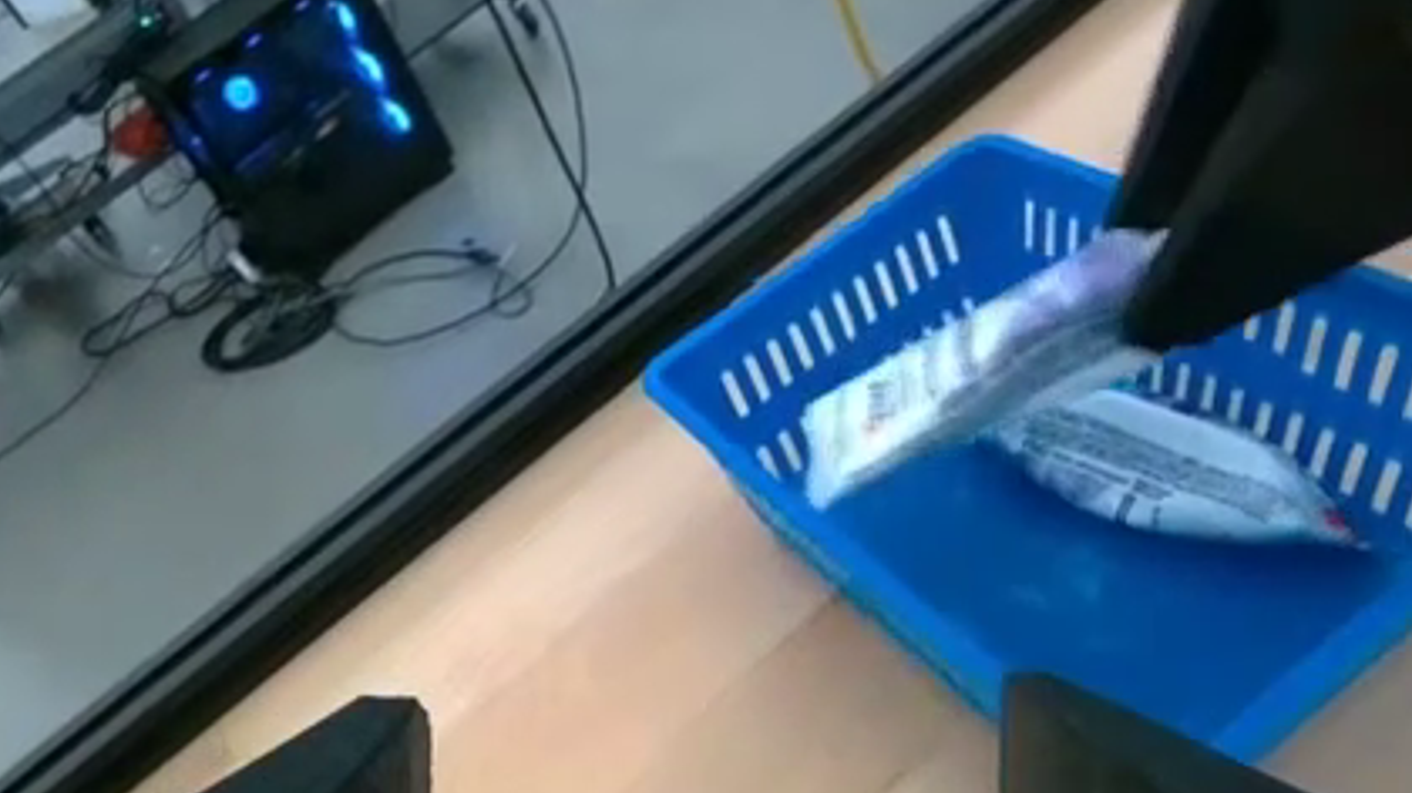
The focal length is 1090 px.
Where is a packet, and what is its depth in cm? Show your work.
Position in the image: (1154, 465)
Edge pixels: (1160, 532), (1200, 418)
Apparent span = sqrt((1200 - 1160)^2 + (532 - 418)^2) = 121 px
Real span ≈ 2.6 cm
Distance = focal length * real span / apparent span = 1090 * 2.6 / 121 = 23.4 cm
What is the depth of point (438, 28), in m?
2.562
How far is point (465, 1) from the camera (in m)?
2.614
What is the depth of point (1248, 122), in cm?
14.8
